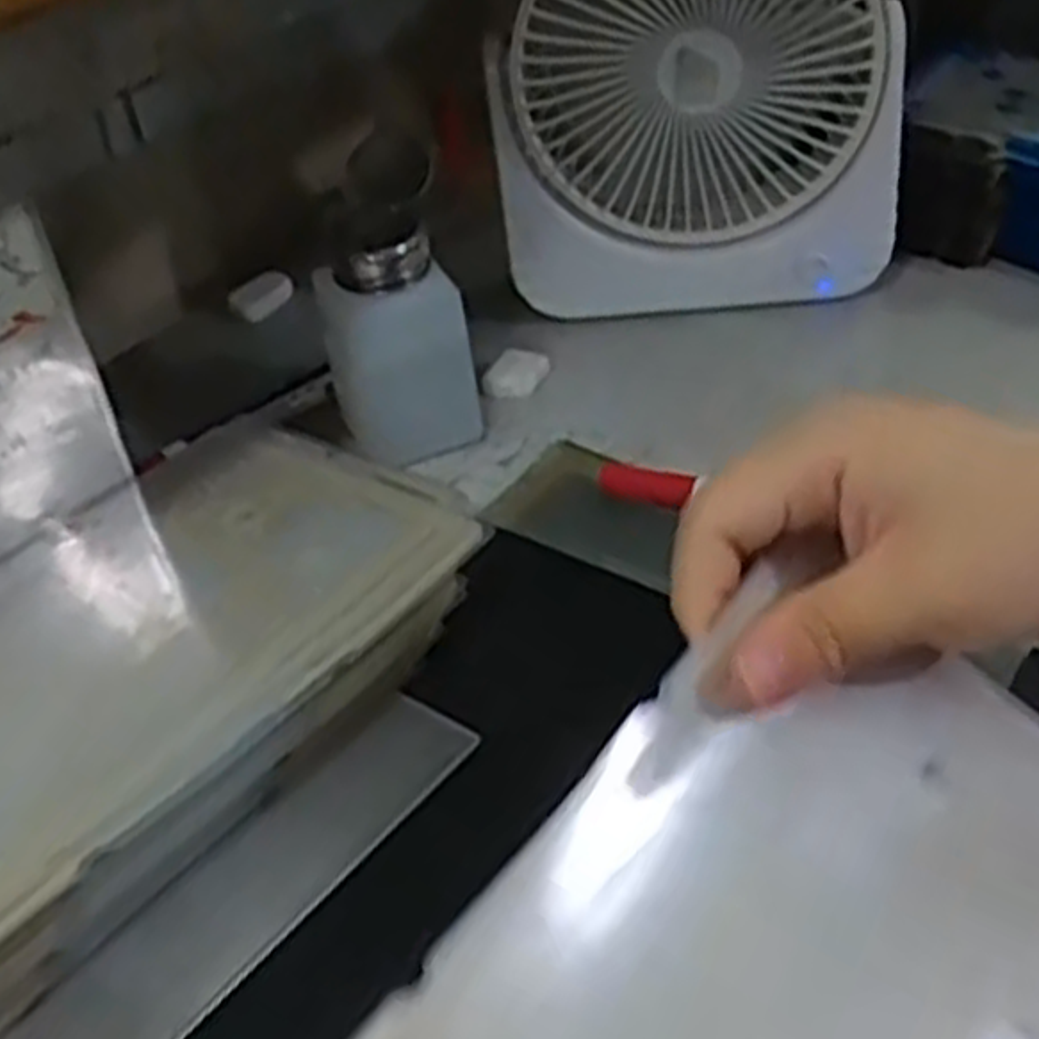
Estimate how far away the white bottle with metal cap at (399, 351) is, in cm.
52.6
